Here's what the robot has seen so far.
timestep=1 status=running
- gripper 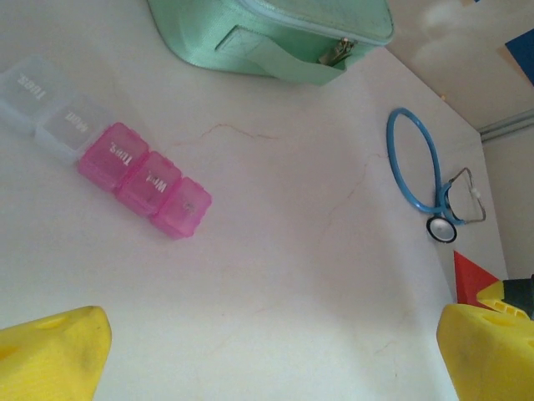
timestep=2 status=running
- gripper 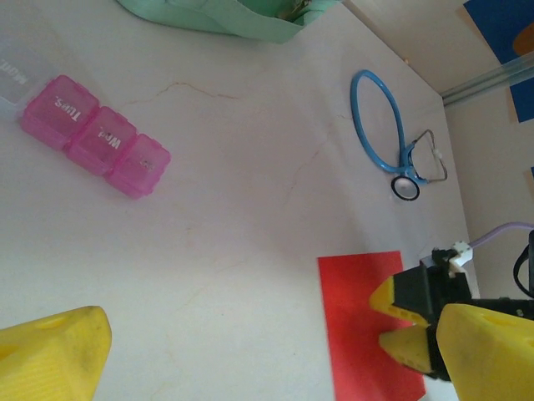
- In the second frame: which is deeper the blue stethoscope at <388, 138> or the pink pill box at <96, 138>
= blue stethoscope
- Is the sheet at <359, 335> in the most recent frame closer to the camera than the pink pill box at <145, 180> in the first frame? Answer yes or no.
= No.
